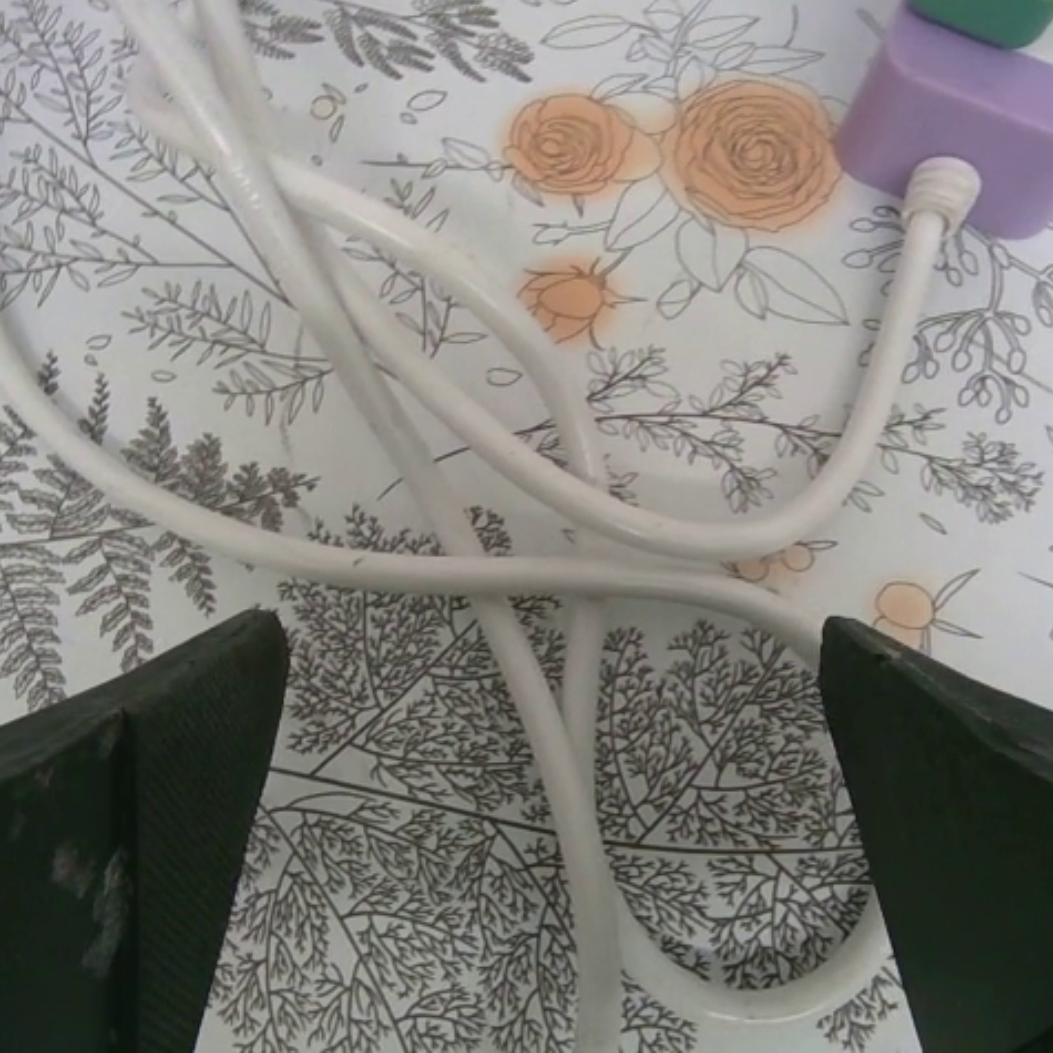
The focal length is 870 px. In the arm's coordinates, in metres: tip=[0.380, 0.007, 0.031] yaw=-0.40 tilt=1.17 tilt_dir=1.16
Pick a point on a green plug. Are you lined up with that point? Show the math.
Green plug: pixel (1000, 23)
Spot straight below the gripper: (549, 649)
Gap right in the picture ≈ 0.084 m
Gap up in the picture ≈ 0.108 m
Picture right, in the arm's axes = (cos(yaw), sin(yaw)) = (cos(-0.40), sin(-0.40)) = (0.921, -0.389)
Picture up, in the arm's axes = (-sin(yaw), cos(yaw)) = (0.389, 0.921)
Move = gap right × picture right + gap up × picture up = 0.084 × (0.921, -0.389) + 0.108 × (0.389, 0.921) = (0.119, 0.067) m
New position = tip + move = (0.380, 0.007) + (0.119, 0.067) = (0.499, 0.074) m
Length of the move = √(0.119² + 0.067²) = 0.137 m
Lined up (within 0.02 m)? 0.137 ≥ 0.02, so no
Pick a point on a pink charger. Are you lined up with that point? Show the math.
Pink charger: pixel (1040, 111)
Spot straight below the gripper: (549, 649)
Gap right in the picture ≈ 0.093 m
Gap up in the picture ≈ 0.095 m
Picture right, in the arm's axes = (cos(yaw), sin(yaw)) = (cos(-0.40), sin(-0.40)) = (0.921, -0.389)
Picture up, in the arm's axes = (-sin(yaw), cos(yaw)) = (0.389, 0.921)
Move = gap right × picture right + gap up × picture up = 0.093 × (0.921, -0.389) + 0.095 × (0.389, 0.921) = (0.123, 0.051) m
New position = tip + move = (0.380, 0.007) + (0.123, 0.051) = (0.503, 0.058) m
Length of the move = √(0.123² + 0.051²) = 0.133 m
Lined up (within 0.02 m)? 0.133 ≥ 0.02, so no
